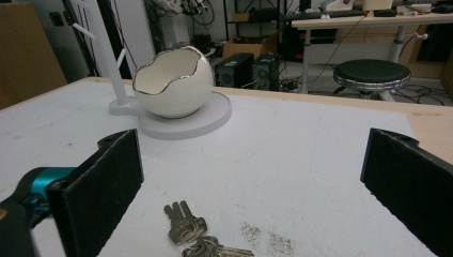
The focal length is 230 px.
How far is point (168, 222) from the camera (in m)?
0.23
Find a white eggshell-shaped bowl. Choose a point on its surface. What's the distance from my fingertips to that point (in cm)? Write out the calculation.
Where the fingertips would meet: at (244, 141), depth ≈ 11.2 cm
White eggshell-shaped bowl: at (173, 81), depth ≈ 33.6 cm
Ahead = object depth − fingertip depth = 33.6 − 11.2 = 22.4 cm
Right of the fingertips ≈ -8.5 cm
Down from the fingertips ≈ -7.3 cm
Distance = √(ahead² + right² + down²) = √(22.4² + (-8.5)² + (-7.3)²) = 25.0 cm
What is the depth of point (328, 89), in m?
2.01
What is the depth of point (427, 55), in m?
1.82
